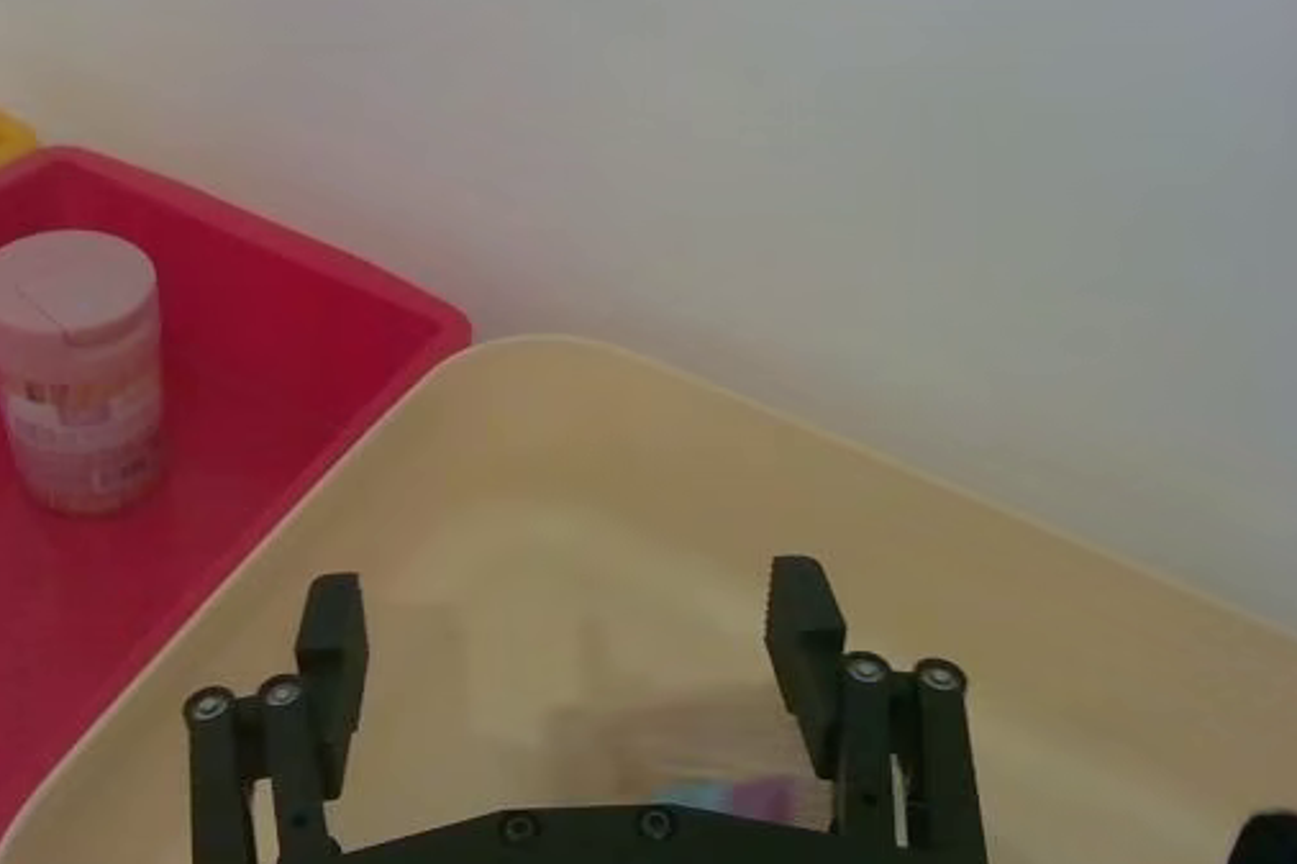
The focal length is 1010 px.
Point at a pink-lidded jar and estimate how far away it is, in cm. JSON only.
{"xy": [62, 296], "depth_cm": 28.5}
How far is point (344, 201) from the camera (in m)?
0.418
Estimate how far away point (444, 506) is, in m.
0.335
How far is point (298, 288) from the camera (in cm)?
34.5
